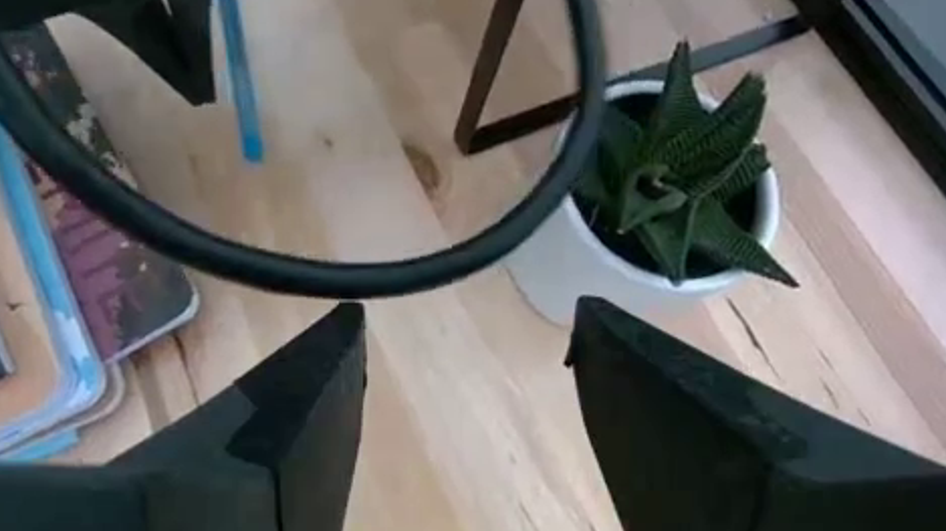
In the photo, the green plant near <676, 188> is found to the right of the gripper.
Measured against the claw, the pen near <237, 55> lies left.
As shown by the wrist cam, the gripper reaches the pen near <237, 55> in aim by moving up.
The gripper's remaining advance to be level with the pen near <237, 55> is 20.6 centimeters.
